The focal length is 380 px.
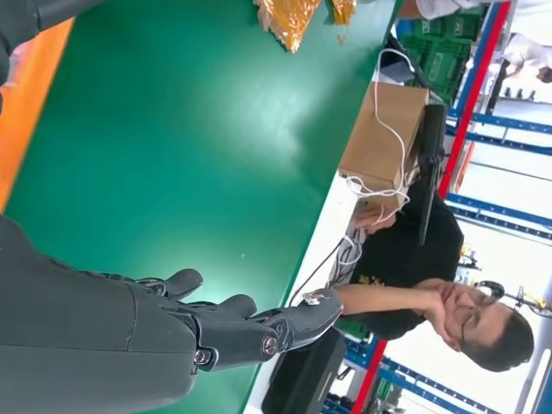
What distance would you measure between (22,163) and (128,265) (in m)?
0.140

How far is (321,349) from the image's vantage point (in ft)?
2.782

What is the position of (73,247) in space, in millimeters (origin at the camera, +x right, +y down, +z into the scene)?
(-158, 32, 284)

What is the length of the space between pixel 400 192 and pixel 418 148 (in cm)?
9.5

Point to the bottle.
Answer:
(15, 67)

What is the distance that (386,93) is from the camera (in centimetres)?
77.3

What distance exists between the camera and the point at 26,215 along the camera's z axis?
24.4 centimetres

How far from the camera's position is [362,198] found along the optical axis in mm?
842

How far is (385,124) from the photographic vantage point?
758 mm

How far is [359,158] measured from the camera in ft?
2.505

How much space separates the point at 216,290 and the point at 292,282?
273 mm

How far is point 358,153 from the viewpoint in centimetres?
76.6

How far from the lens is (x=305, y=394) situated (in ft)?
2.695

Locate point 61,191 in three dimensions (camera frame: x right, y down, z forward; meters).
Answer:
(-0.154, -0.011, 0.261)
